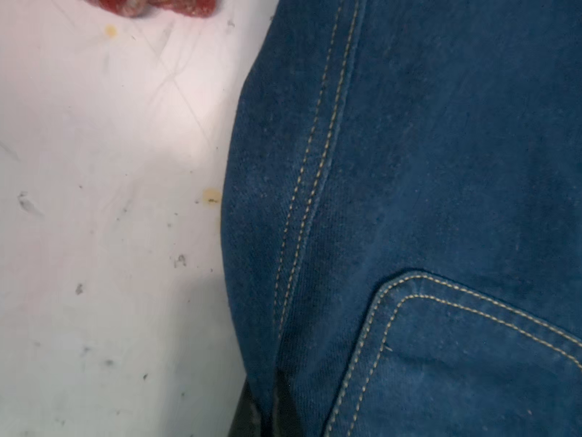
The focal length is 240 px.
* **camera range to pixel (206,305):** 93 mm
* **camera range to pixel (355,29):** 101 mm
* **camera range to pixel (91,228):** 86 mm
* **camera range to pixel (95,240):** 86 mm
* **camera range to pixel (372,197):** 99 mm
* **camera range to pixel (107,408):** 78 mm
